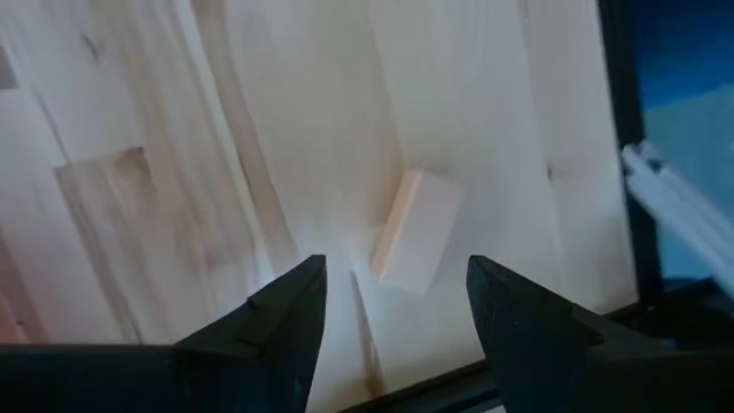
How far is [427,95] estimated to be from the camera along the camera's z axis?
0.730ft

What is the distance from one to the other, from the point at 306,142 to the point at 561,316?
0.559 feet

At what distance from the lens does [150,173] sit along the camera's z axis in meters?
0.199

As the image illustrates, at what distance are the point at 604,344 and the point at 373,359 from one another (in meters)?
0.199

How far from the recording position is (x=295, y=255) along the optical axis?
222 millimetres

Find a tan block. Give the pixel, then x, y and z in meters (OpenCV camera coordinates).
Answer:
(415, 230), at (0.028, 0.012, 0.225)

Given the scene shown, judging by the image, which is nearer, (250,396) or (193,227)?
(250,396)

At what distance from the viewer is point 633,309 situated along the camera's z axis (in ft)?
0.886

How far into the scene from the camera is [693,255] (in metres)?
0.247

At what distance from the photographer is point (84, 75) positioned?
0.611 ft

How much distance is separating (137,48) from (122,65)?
0.012 m

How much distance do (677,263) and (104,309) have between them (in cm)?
36.8

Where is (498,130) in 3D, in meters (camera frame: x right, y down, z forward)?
(0.081, -0.051, 0.234)

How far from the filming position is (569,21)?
0.757ft

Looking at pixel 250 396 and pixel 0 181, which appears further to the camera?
pixel 0 181

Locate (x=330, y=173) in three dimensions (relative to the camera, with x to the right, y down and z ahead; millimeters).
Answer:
(-23, -21, 219)

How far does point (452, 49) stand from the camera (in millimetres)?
221

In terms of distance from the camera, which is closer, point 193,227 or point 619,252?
point 193,227
